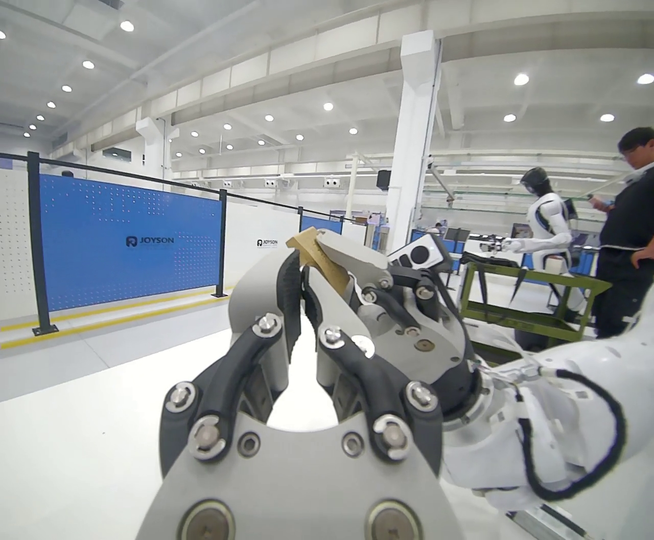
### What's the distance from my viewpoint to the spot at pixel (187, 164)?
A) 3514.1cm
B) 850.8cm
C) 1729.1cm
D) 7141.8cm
B) 850.8cm

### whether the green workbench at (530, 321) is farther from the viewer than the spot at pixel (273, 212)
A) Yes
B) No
B) No

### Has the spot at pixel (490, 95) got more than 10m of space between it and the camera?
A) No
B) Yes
A) No

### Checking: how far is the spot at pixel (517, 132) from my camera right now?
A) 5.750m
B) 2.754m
A) 5.750m

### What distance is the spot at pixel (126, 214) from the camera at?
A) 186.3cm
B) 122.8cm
A) 186.3cm

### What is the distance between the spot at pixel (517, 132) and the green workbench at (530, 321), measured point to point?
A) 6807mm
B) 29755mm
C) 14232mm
A) 6807mm

